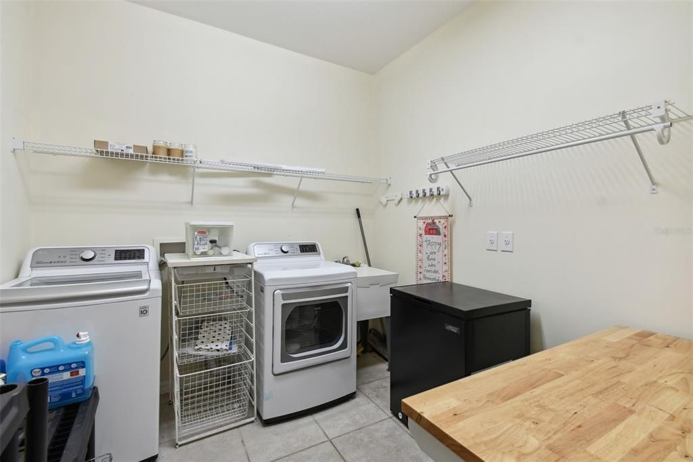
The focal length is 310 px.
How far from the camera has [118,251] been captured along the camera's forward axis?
6.56 feet

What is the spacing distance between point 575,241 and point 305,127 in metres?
2.34

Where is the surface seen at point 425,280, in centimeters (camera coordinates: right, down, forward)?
(66, 42, 263)

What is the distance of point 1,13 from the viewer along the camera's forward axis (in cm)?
157

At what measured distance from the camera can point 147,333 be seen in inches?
62.4

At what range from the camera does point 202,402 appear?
219 centimetres

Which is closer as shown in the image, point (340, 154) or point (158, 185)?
point (158, 185)

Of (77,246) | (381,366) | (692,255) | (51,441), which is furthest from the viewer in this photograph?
(381,366)

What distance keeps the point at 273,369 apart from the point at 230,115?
203 centimetres

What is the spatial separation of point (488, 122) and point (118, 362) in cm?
258

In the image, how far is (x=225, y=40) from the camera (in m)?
2.62

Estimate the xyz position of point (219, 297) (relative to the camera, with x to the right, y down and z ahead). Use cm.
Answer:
(-90, 47, 223)

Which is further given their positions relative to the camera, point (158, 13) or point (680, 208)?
point (158, 13)

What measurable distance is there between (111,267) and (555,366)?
2.31 m

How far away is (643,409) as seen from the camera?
2.53 ft

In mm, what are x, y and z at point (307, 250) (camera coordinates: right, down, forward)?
(-336, 173, 2705)

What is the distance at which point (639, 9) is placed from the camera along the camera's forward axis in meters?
1.46

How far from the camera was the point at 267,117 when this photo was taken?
9.21 feet

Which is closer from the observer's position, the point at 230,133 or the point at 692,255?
the point at 692,255

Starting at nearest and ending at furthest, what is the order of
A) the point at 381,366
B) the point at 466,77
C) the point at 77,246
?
the point at 77,246
the point at 466,77
the point at 381,366

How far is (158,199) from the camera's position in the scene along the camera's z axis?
2.37 meters

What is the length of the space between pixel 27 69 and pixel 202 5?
1.20m

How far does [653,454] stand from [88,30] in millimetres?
3360
